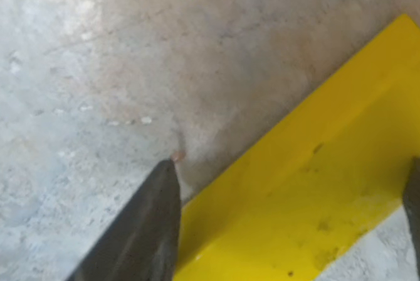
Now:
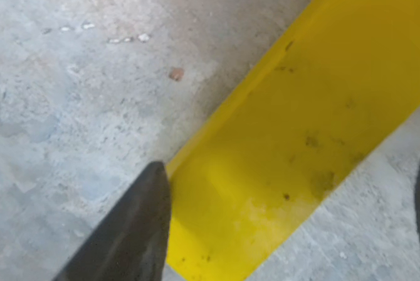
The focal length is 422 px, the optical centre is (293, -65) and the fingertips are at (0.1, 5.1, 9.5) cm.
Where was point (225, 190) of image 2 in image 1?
[230, 272]
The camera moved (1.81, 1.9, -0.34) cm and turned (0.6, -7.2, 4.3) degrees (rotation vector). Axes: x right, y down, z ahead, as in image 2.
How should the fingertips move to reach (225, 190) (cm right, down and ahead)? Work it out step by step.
In image 1: (230, 272)
Lens distortion: small
With the camera's turn undone = (230, 272) rotated by (-0.6, 7.2, -4.3) degrees = (309, 279)
Disparity in y = 279 - 190 = 89 px
Pixels from centre = 279 - (-65) = 344 px
Depth = (focal length * move down - pixels from centre * move ahead) / disparity = (422 * 1.9 - 344 * (-0.34)) / 89 = (801.8 - (-116.96)) / 89 = 918.76 / 89 = 10.3 cm
Right of the camera ~ -1.6 cm
Down from the camera ~ 5.8 cm
Offset = (right, down, depth) - fingertips = (-1.6, 5.8, 10.3) - (0.1, 5.1, 9.5) = (-1.7, 0.7, 0.8) cm
Would the fingertips close on that exact spot? yes
